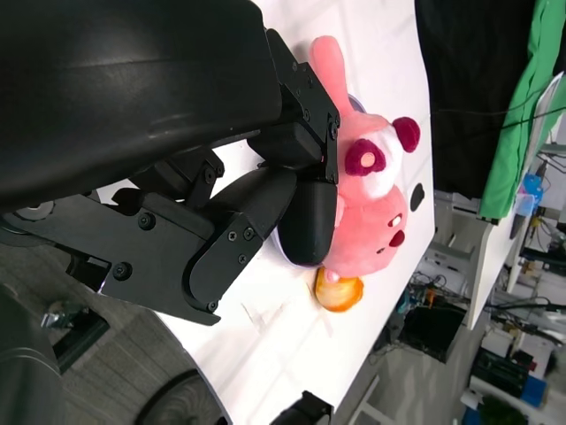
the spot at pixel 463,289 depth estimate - 93.7 in
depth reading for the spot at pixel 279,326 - 17.7 in
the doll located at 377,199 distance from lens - 13.7 in
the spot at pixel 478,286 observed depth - 50.6 in
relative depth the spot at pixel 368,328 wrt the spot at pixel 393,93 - 6.8 in
